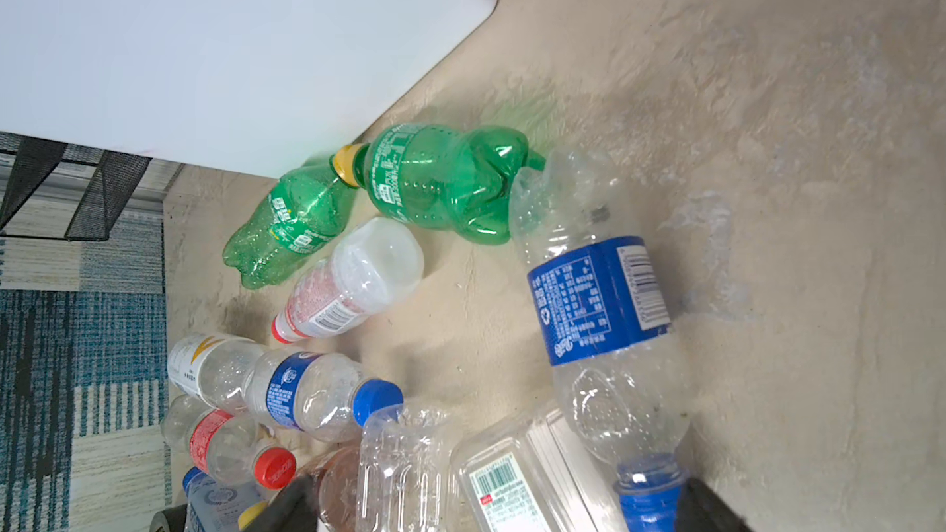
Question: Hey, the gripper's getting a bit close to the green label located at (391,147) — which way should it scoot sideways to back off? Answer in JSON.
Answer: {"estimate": "right"}

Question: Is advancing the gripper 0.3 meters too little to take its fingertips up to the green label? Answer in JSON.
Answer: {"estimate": false}

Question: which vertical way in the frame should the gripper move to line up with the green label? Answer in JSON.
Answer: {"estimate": "up"}

